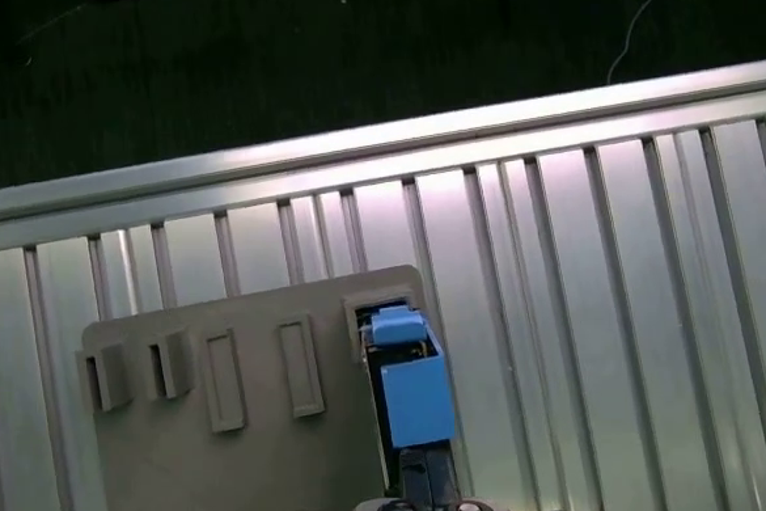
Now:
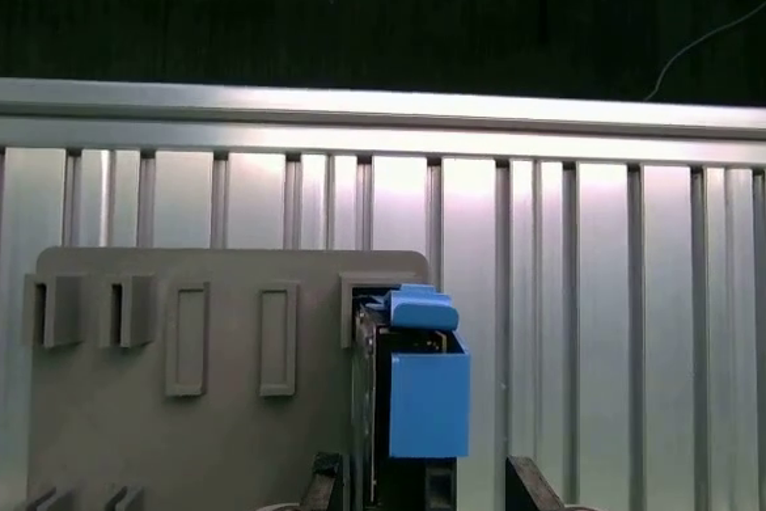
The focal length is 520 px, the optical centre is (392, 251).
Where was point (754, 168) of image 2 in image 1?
[700, 127]
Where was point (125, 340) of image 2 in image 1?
[170, 391]
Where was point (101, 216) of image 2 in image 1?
[128, 287]
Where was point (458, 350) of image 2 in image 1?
[434, 353]
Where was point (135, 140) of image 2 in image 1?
[143, 216]
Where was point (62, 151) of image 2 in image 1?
[83, 238]
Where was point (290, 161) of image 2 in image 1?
[281, 206]
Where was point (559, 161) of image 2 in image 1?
[520, 158]
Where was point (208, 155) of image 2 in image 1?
[209, 216]
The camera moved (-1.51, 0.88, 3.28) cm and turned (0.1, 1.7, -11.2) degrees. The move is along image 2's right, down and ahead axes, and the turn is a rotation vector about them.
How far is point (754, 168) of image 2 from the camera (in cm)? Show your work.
Same point in image 1: (700, 127)
Lens distortion: small
Without the rotation = (700, 127) rotated by (-0.1, -1.7, 11.2) degrees = (697, 190)
Shift in x = 697 - 754 = -57 px
Pixels from centre = 697 - 392 = 305 px
Depth = (focal length * move right - pixels from centre * move ahead) / shift = (520 * (-1.51) - 305 * 3.28) / (-57) = (-785.2 - 1000.4) / (-57) = -1785.6 / (-57) = 31.3 cm
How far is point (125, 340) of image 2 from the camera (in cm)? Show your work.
Same point in image 1: (170, 391)
Lens distortion: small
Without the rotation = (170, 391) rotated by (-0.1, -1.7, 11.2) degrees = (128, 346)
Shift in y = 346 - 340 = 6 px, too small to triangulate
Estimated depth ≈ 24.7 cm
